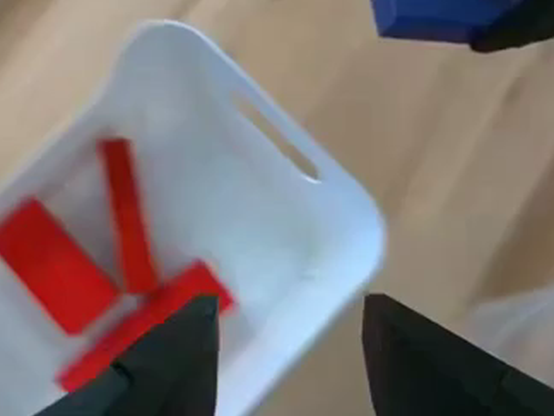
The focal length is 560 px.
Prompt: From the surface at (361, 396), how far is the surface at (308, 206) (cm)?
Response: 10.6 centimeters

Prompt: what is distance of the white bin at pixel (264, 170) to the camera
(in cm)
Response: 30.6 centimeters

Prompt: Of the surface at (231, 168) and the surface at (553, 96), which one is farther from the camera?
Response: The surface at (553, 96)

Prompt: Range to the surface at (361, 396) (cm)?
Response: 29.6 centimeters

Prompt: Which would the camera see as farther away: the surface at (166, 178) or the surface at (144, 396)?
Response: The surface at (166, 178)

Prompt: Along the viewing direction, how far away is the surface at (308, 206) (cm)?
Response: 30.7 centimeters

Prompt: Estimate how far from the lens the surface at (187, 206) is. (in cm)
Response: 29.6 centimeters

